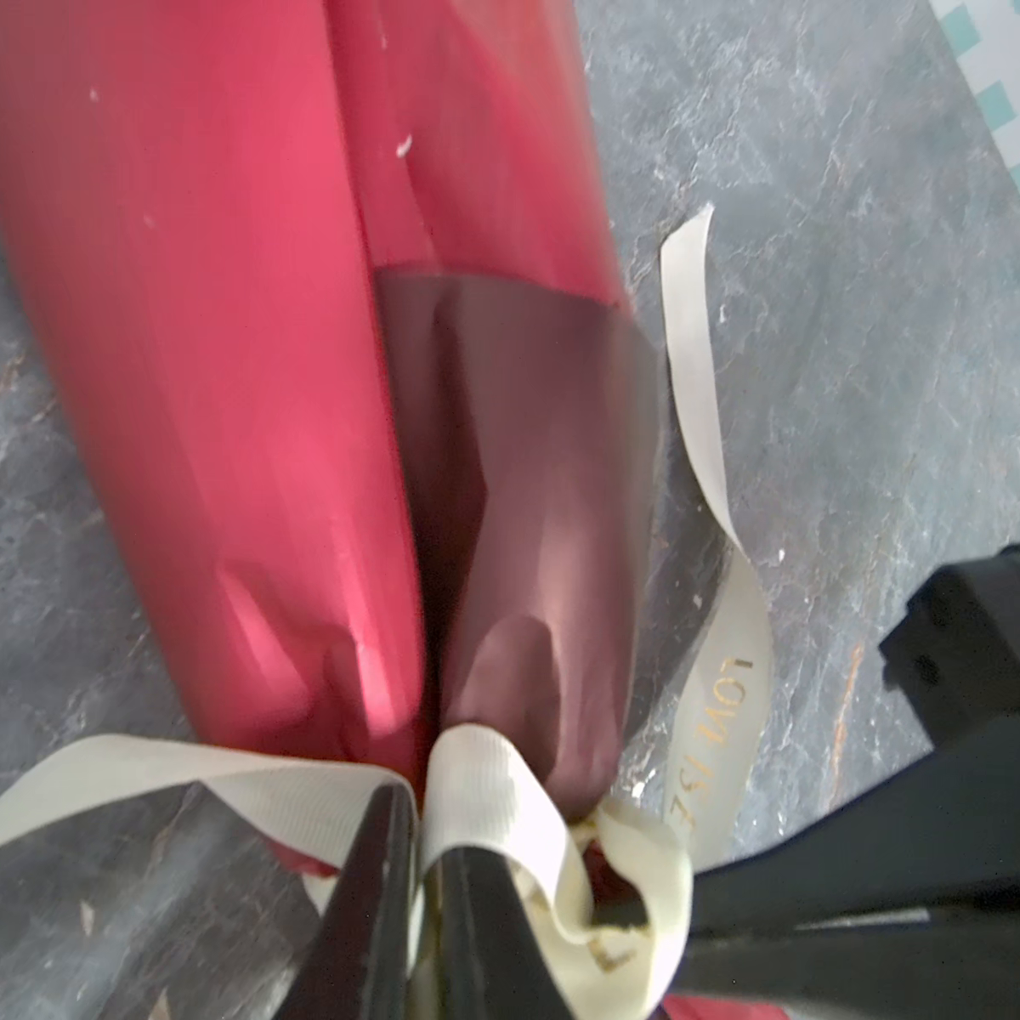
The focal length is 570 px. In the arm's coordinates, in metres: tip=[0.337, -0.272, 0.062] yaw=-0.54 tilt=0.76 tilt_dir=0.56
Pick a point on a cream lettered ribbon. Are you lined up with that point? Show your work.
Cream lettered ribbon: pixel (482, 796)
Going straight down, the gripper lands at: (335, 750)
Offset right in the picture ~ 0.004 m
Offset up in the picture ~ 0.006 m (as if seen from straight overhead; perspective puts the point's pixel below the landing spot)
Picture right, in the arm's axes = (cos(yaw), sin(yaw)) = (cos(-0.54), sin(-0.54)) = (0.858, -0.514)
Picture up, in the arm's axes = (-sin(yaw), cos(yaw)) = (0.514, 0.858)
Move = offset right * picture right + offset up * picture up = 0.004 * (0.858, -0.514) + 0.006 * (0.514, 0.858) = (0.007, 0.003) m
New position = tip + move = (0.337, -0.272) + (0.007, 0.003) = (0.344, -0.269) m
Length of the move = sqrt(0.007**2 + 0.003**2) = 0.008 m
Lined up (within 0.02 m)? 0.008 < 0.02, so yes
